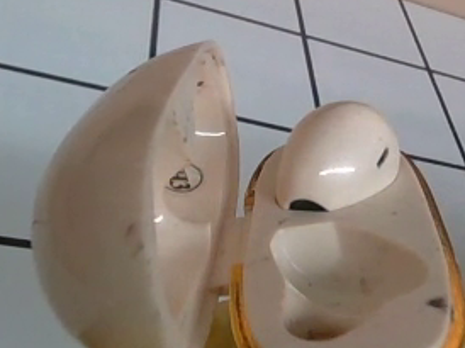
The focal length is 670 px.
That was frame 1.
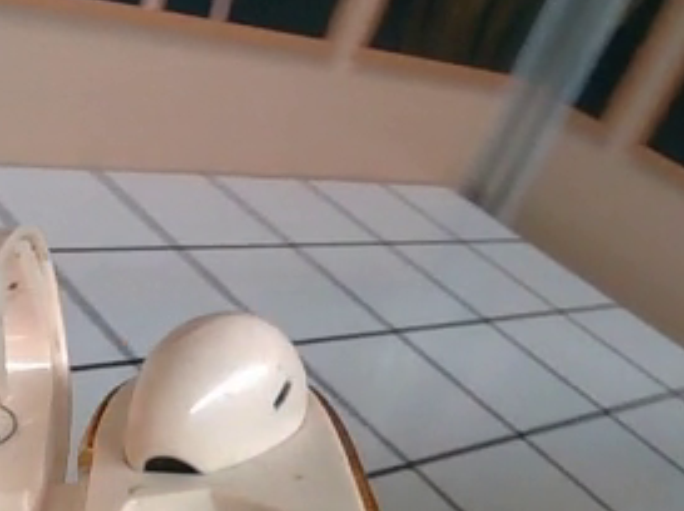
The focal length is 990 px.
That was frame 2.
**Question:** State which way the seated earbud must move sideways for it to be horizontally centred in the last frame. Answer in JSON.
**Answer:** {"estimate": "right"}

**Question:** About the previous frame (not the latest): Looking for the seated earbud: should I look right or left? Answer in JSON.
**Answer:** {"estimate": "right"}

